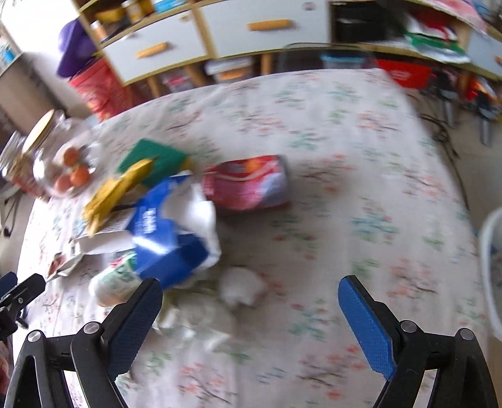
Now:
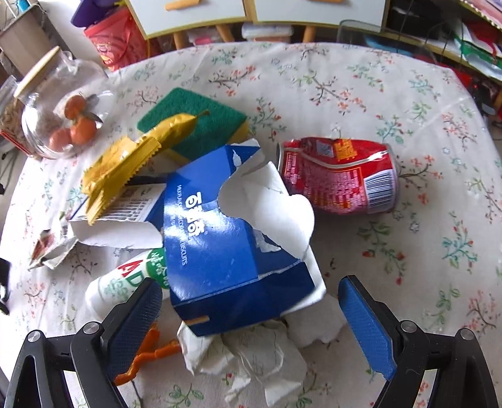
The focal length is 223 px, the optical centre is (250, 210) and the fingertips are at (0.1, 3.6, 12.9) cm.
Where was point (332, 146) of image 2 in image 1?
[242, 165]
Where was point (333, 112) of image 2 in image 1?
[257, 137]
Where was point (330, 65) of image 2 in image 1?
[259, 96]
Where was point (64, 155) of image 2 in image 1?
[68, 195]
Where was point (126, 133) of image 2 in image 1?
[112, 176]
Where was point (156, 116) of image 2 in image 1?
[129, 162]
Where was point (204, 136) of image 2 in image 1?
[160, 172]
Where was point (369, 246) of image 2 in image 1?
[280, 233]
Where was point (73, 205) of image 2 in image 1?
[78, 232]
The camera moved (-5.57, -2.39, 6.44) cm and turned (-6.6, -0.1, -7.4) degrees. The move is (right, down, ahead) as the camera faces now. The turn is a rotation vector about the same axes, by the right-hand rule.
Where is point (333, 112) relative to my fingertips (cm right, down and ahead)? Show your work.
Same point in image 1: (257, 137)
Lens distortion: too large to triangulate
Depth by eye ≈ 18.0 cm
Right of the camera ≈ 7.7 cm
Down from the camera ≈ -9.0 cm
From the fingertips = (right, down, depth) − fingertips = (7.7, -9.0, 18.0) − (0.1, 3.6, 12.9) = (7.6, -12.6, 5.1) cm
Between the fingers? no
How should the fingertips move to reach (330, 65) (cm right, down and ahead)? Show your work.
Same point in image 1: (259, 96)
Lens distortion: too large to triangulate
Depth by eye ≈ 20.5 cm
Right of the camera ≈ 9.2 cm
Down from the camera ≈ -16.7 cm
From the fingertips = (right, down, depth) − fingertips = (9.2, -16.7, 20.5) − (0.1, 3.6, 12.9) = (9.1, -20.3, 7.6) cm
Between the fingers? no
